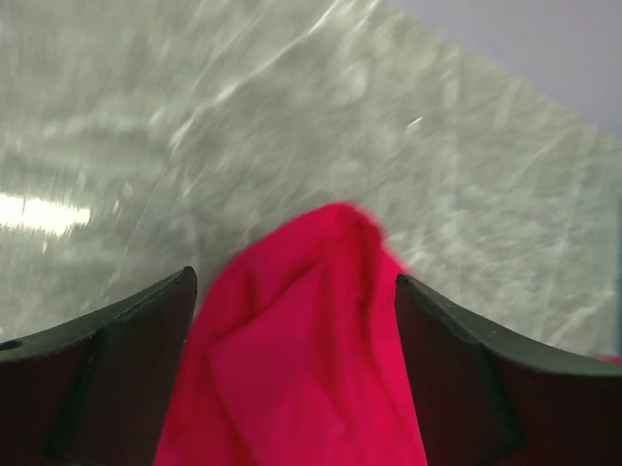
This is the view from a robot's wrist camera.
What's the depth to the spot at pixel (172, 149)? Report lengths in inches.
8.9 inches
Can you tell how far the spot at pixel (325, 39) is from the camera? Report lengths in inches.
10.8 inches
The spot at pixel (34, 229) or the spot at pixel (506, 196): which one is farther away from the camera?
the spot at pixel (506, 196)
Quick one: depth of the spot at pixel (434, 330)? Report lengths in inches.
4.0 inches
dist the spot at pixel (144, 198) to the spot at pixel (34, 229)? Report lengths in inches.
2.2 inches
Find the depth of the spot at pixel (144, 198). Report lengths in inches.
8.6 inches
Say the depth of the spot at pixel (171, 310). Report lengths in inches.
4.9 inches
